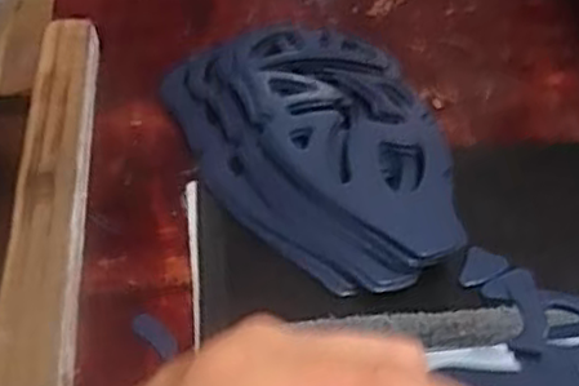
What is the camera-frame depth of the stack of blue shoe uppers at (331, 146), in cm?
54.2
